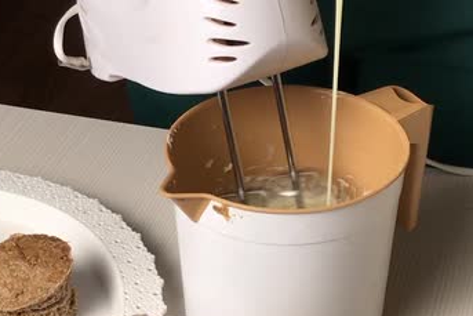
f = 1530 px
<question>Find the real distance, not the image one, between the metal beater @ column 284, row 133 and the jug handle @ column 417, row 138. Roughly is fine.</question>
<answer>Best guess: 8 centimetres.</answer>
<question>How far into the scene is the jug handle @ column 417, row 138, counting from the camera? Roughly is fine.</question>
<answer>It's 97 centimetres away.</answer>
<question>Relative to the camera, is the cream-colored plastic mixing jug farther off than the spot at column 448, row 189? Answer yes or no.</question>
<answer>no</answer>
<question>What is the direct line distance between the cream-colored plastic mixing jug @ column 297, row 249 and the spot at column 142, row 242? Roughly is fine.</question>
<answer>roughly 22 centimetres</answer>
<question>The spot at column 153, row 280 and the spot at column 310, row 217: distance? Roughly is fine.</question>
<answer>Roughly 18 centimetres.</answer>
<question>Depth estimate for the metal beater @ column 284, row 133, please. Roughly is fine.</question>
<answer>Looks like 98 centimetres.</answer>
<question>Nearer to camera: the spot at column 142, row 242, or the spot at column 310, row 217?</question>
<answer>The spot at column 310, row 217 is closer to the camera.</answer>
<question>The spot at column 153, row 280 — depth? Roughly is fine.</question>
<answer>Close to 104 centimetres.</answer>
